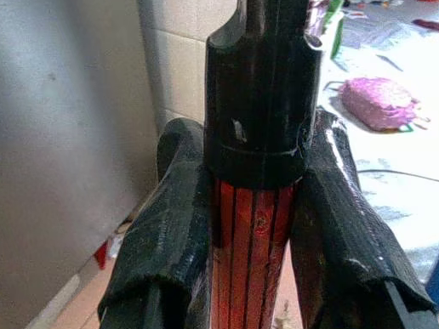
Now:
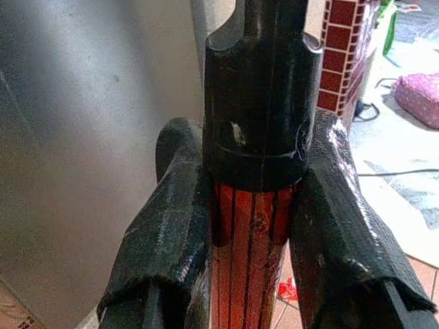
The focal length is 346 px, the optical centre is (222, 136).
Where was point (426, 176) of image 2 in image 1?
[369, 176]
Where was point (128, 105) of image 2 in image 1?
[68, 106]
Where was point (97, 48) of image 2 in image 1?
[30, 43]
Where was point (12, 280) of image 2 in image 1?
out of view
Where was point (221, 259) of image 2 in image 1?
on the gripper
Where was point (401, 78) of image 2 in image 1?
[347, 82]
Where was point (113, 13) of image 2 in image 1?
[49, 6]
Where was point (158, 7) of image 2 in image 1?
[101, 2]
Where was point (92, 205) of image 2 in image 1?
[26, 213]
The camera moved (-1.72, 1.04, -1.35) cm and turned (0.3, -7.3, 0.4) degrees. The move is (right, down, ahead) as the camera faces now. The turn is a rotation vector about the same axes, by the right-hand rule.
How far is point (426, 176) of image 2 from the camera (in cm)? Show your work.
In image 1: (369, 176)
Lens distortion: small
Corrected for the turn = (369, 176) rotated by (-0.3, 7.3, -0.4) degrees = (425, 179)
Disparity in y = 179 − 176 = 3 px, too small to triangulate
Depth ≈ 107.8 cm
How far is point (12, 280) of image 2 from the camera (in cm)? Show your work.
In image 1: out of view, so can't triangulate
Depth ≈ 57.3 cm
